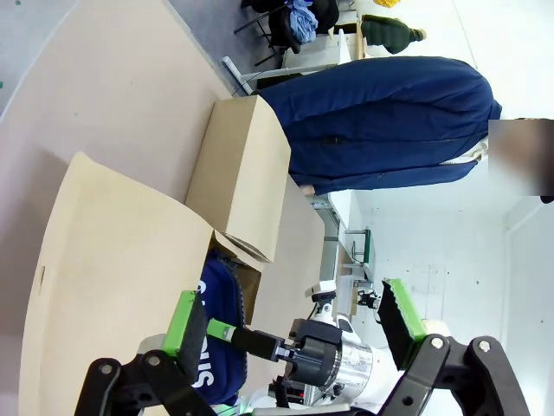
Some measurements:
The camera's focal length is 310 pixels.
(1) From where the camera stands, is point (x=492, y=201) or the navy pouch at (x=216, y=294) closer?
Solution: the navy pouch at (x=216, y=294)
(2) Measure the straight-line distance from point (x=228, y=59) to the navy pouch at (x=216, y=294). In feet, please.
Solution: 5.6 feet
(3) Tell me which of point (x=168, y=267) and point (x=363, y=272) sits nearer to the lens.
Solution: point (x=168, y=267)
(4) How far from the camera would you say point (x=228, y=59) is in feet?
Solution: 5.7 feet
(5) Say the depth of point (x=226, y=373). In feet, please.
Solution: 1.3 feet
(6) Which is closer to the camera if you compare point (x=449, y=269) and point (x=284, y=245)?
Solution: point (x=284, y=245)
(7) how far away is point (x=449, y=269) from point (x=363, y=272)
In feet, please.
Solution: 3.7 feet
